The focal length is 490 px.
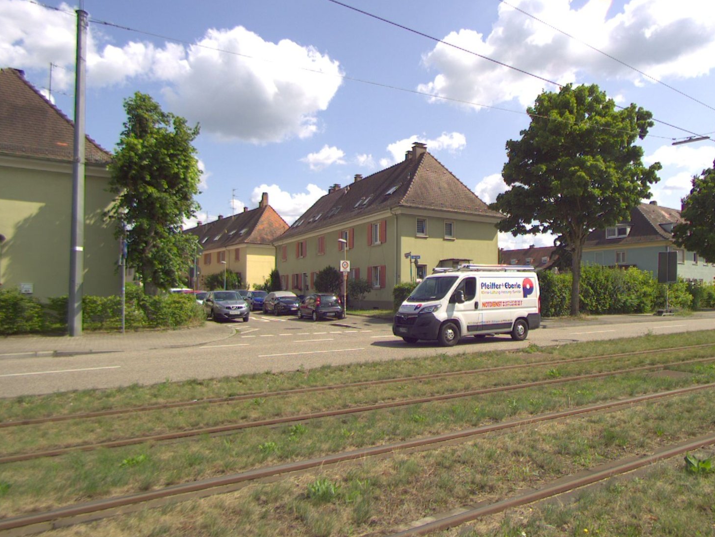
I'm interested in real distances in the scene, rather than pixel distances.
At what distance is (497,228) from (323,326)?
11.9 metres

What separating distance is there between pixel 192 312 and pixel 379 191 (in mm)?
17975

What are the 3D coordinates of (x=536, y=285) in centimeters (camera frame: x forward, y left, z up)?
(1582, -598, -55)

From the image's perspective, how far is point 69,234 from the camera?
56.4 feet

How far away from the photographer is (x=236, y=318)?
89.4 ft

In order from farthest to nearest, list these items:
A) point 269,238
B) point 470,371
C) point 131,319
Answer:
point 269,238 → point 131,319 → point 470,371

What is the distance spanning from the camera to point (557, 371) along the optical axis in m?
8.49

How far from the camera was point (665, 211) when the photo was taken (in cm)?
5326

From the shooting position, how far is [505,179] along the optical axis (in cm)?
2845

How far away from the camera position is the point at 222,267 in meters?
62.6

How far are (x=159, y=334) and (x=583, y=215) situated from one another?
20.4 metres

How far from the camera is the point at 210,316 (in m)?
25.1

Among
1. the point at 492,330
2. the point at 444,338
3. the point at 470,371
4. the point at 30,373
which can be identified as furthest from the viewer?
the point at 444,338

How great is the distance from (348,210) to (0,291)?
21486 mm

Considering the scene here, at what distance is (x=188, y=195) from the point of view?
21497 mm

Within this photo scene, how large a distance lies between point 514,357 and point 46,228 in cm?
1937

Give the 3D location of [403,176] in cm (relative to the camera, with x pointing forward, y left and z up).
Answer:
(3342, -322, 609)

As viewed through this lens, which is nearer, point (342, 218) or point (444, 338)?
point (444, 338)

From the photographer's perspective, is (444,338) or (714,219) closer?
(444,338)

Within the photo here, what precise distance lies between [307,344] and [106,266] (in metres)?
11.6

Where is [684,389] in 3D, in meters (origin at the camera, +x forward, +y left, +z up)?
(7.03, -4.99, -1.78)

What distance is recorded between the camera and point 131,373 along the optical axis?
9.99 meters

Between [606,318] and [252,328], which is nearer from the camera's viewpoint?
[252,328]
